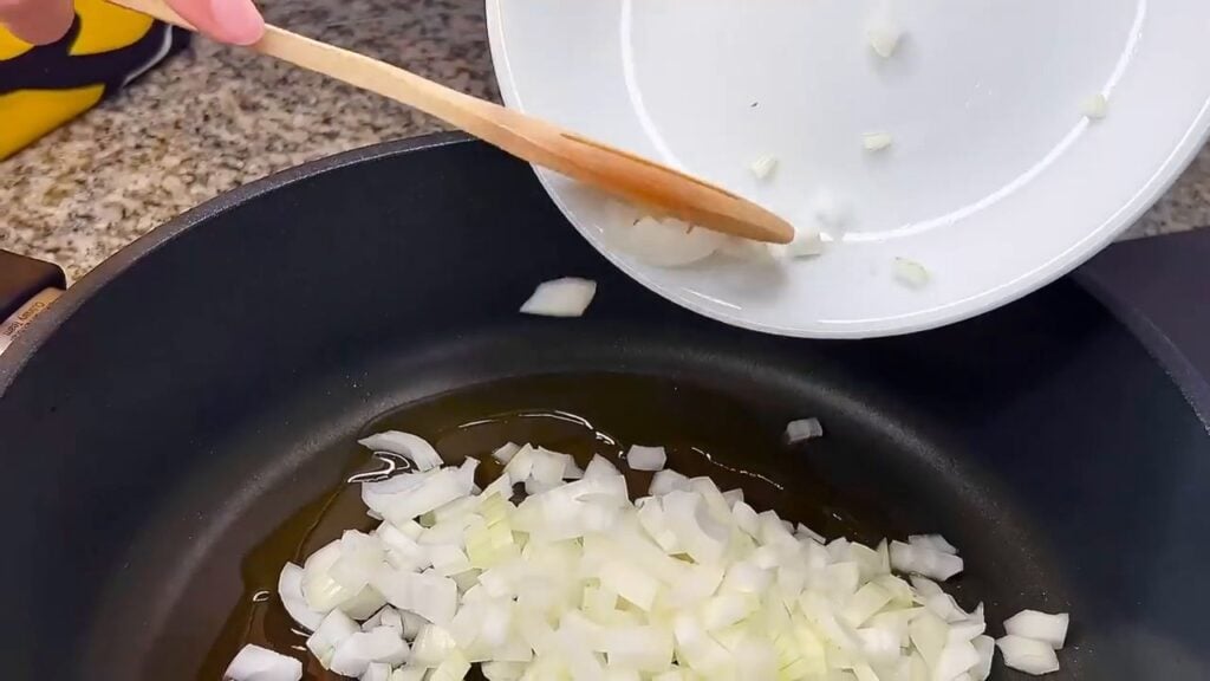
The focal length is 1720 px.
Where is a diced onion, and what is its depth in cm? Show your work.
Location: (404, 447)
Edge pixels: (358, 440), (441, 459)
Size in the image = √((441 - 358)² + (459 - 440)²) = 85 px
True size ≈ 2.0 cm
Distance from the camera = focal length · true size / size in the image = 1720 · 2.0 / 85 = 40.5 cm
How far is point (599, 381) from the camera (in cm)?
42.5
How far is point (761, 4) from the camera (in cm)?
35.5
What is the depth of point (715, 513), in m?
0.39
